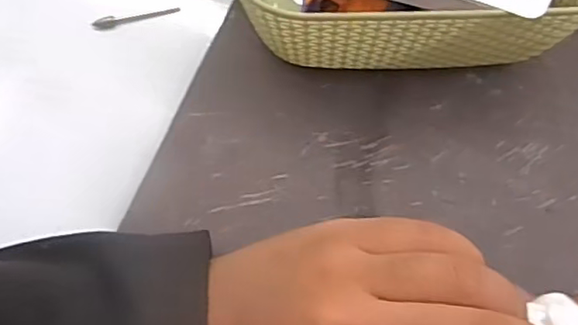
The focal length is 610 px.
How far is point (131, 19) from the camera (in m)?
0.32
